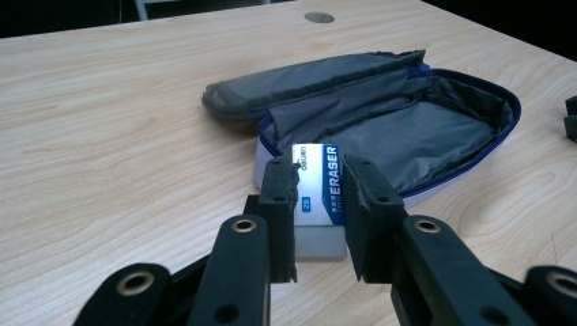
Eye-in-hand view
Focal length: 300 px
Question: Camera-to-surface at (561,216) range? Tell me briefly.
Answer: About 222 mm.

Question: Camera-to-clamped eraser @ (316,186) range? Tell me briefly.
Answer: About 109 mm.

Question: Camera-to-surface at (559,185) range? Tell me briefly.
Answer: About 246 mm.

